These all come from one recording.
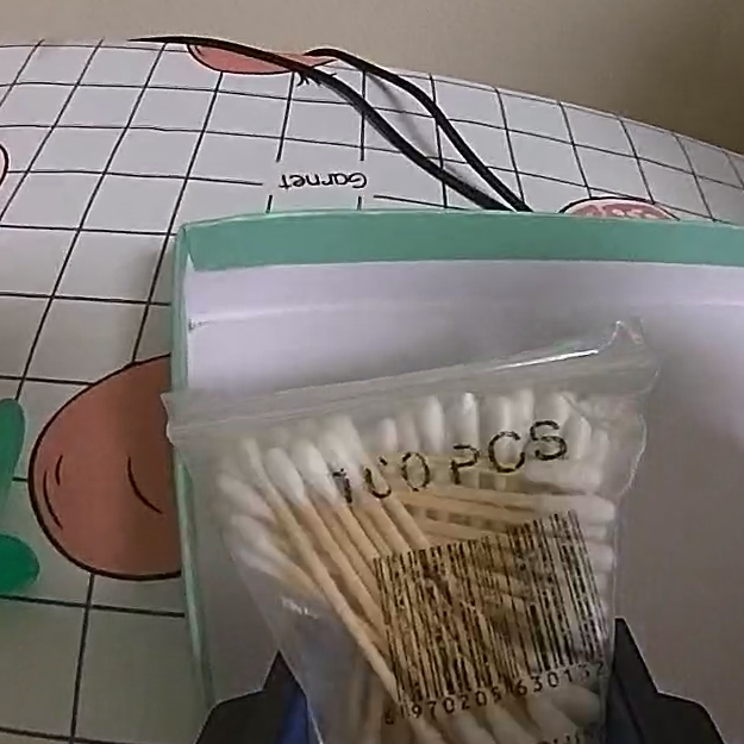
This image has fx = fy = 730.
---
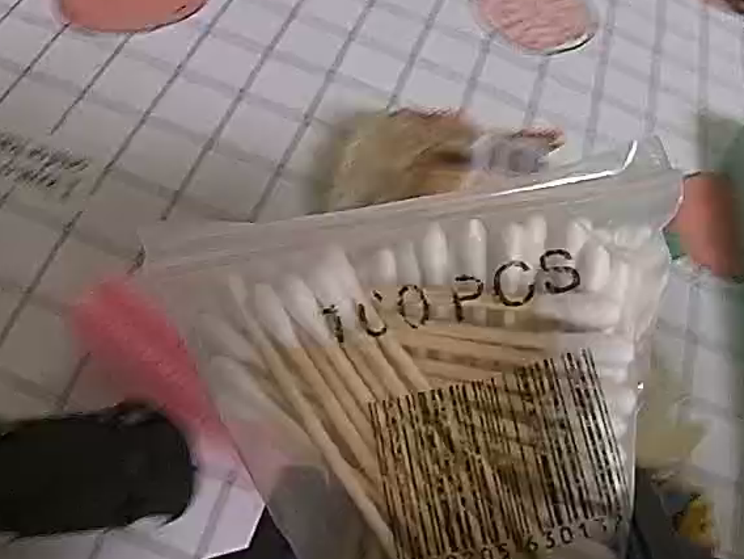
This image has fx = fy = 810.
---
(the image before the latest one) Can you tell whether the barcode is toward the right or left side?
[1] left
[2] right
[2]

